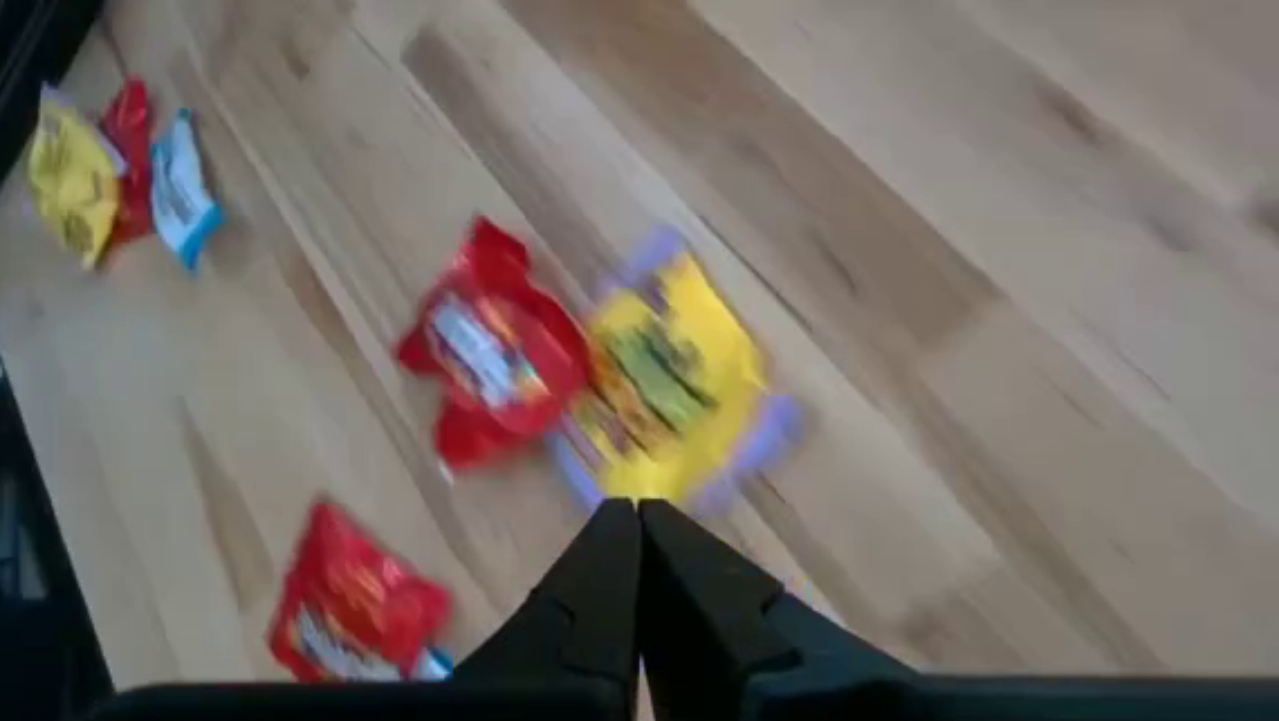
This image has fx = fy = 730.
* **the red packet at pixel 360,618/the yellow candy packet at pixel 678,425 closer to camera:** the yellow candy packet
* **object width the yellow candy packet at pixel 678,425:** 72 millimeters
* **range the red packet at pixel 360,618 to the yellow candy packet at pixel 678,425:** 144 millimeters
